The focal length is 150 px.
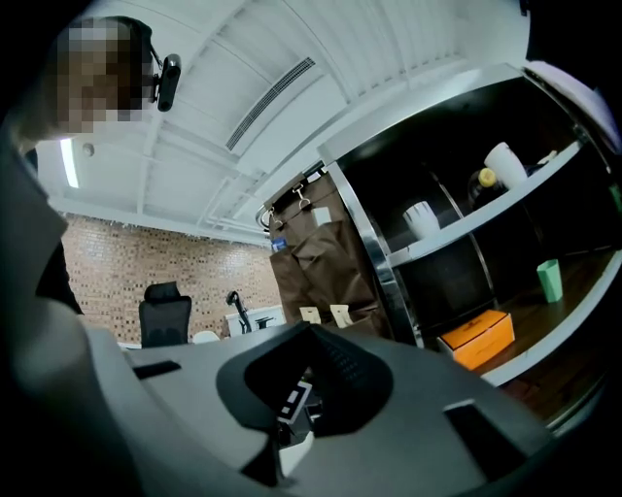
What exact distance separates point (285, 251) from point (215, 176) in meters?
2.34

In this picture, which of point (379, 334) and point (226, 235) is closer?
point (379, 334)

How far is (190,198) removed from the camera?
1960 millimetres

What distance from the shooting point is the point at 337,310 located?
265 mm

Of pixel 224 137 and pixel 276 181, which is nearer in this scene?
pixel 224 137

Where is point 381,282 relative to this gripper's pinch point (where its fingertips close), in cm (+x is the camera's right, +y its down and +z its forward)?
(12.0, 0.4, 11.6)

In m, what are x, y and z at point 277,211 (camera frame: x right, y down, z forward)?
(-0.101, -0.107, 0.417)

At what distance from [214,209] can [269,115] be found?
1759mm

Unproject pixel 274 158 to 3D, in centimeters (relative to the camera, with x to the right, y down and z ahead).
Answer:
(-49.5, -118.2, 174.7)

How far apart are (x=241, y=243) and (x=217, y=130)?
2294mm

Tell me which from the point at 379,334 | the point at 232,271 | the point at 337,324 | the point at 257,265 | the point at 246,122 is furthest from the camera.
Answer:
the point at 257,265

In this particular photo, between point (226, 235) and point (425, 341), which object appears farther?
point (226, 235)

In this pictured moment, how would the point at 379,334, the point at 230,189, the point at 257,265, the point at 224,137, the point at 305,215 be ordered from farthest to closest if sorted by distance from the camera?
the point at 257,265 > the point at 230,189 > the point at 224,137 > the point at 305,215 > the point at 379,334

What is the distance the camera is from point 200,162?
1.58 meters

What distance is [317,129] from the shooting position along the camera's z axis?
1.60 metres

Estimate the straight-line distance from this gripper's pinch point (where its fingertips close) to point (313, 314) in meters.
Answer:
0.24

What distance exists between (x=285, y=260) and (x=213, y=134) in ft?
7.10

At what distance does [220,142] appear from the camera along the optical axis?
4.910 feet

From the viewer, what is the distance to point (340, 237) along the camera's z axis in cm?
28.1

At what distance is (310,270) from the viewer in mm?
285

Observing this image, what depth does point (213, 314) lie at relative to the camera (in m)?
2.06

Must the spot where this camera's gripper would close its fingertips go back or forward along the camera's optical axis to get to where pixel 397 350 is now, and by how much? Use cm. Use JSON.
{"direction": "back", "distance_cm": 5.0}

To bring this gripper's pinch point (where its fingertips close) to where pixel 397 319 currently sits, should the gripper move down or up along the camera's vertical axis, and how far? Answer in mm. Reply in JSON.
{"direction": "down", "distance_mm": 62}

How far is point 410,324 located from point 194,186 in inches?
109.24

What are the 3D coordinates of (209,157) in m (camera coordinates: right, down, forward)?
(-1.399, -1.231, 1.584)

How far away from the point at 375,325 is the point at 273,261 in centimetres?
26.5

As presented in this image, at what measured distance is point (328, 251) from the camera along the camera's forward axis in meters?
0.26
